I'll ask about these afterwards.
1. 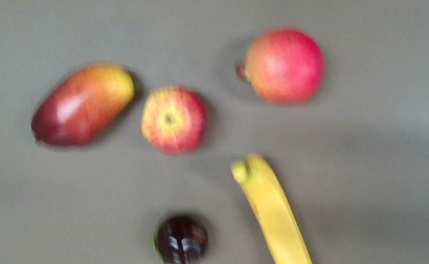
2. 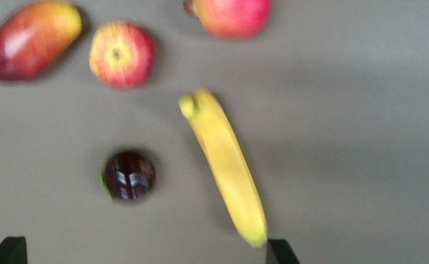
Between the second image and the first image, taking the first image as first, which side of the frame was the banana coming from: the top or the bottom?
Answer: the bottom
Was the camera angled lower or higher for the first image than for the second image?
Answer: higher
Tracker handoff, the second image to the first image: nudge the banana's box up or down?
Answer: down
